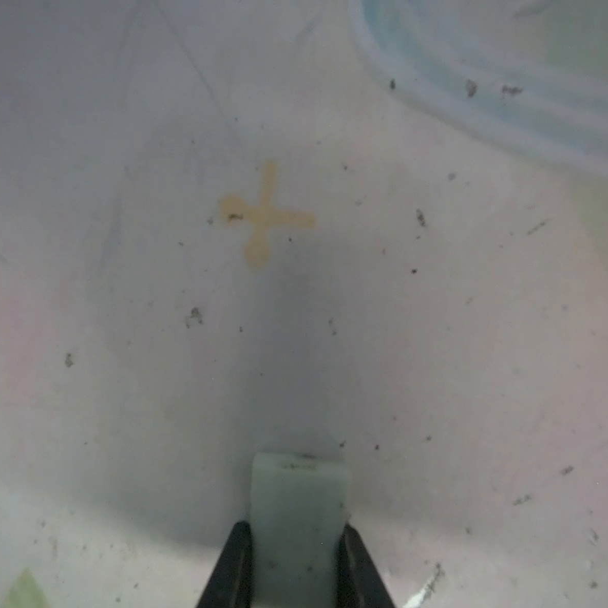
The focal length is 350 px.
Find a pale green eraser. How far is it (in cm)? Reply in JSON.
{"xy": [299, 486], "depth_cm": 8.7}
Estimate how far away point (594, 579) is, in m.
0.093
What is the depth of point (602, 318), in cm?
8.5
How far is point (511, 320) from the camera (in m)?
0.087
